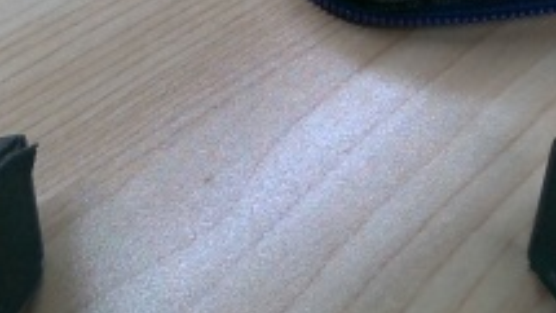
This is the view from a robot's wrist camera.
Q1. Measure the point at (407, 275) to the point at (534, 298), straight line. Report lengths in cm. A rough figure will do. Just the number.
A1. 2

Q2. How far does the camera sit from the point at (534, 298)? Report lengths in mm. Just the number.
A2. 98

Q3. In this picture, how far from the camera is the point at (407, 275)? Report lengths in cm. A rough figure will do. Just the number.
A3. 10

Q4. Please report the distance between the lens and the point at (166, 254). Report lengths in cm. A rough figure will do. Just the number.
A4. 10

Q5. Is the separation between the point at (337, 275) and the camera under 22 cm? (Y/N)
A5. Y.

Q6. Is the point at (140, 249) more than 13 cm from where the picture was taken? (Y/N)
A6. N.

